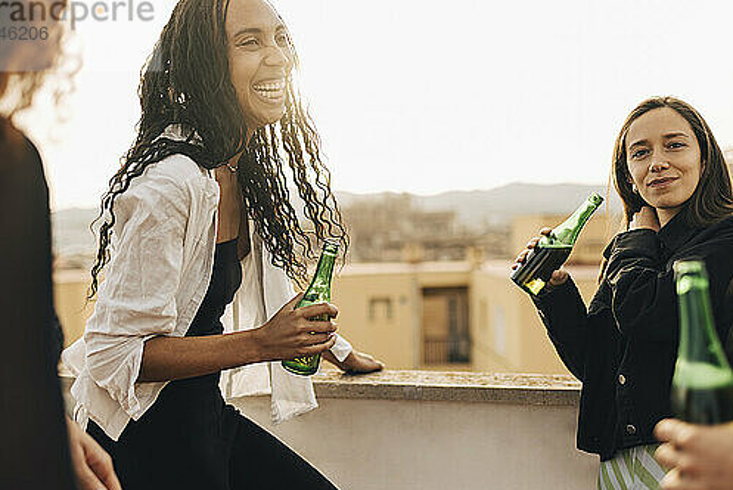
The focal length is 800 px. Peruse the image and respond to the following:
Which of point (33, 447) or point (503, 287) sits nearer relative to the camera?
point (33, 447)

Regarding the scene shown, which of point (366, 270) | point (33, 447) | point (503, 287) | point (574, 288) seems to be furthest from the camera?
point (366, 270)

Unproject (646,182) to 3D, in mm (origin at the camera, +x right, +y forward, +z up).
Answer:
(505, 1429, 113)

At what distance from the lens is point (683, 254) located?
1.34m

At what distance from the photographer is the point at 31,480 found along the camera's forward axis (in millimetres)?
634

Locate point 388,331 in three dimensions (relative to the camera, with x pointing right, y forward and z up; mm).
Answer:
(728, 26072, -2830)

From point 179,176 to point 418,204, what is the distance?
2640cm

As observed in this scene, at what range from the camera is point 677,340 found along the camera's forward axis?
1335 millimetres

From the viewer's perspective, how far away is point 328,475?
1884 mm

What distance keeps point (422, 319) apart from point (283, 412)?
93.3ft

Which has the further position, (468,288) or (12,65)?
(468,288)

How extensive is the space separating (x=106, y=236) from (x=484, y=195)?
1976 cm

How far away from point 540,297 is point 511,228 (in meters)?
21.8

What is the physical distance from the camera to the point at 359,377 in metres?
1.87

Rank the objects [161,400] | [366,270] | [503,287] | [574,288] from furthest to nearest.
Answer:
[366,270] → [503,287] → [574,288] → [161,400]

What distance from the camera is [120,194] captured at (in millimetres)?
1190

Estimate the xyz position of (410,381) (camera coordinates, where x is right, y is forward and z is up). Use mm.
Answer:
(102, 1824, -314)

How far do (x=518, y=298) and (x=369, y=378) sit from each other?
17.9 metres

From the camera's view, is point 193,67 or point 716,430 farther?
point 193,67

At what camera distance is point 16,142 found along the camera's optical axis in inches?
25.5

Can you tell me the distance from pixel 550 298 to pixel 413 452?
0.57 m

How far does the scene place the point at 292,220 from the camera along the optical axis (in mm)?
1578

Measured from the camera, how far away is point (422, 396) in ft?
5.91
